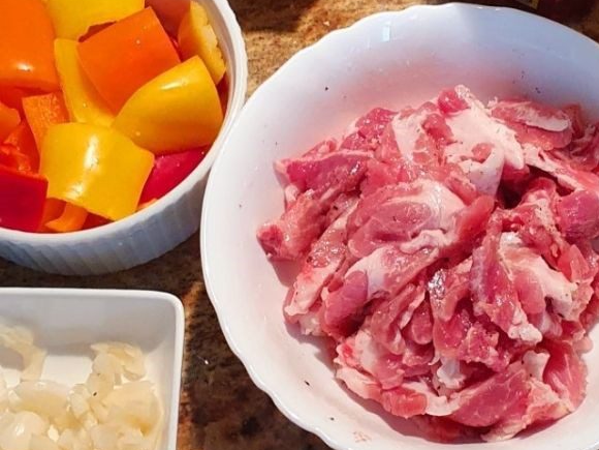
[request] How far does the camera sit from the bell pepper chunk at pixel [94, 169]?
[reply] 22.5 inches
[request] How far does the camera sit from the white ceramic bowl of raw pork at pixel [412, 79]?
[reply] 23.6 inches
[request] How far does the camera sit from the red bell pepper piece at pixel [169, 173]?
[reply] 23.5 inches
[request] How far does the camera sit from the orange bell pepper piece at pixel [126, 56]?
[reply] 23.3 inches
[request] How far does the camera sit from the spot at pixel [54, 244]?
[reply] 22.4 inches
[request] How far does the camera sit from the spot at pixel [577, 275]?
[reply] 21.8 inches
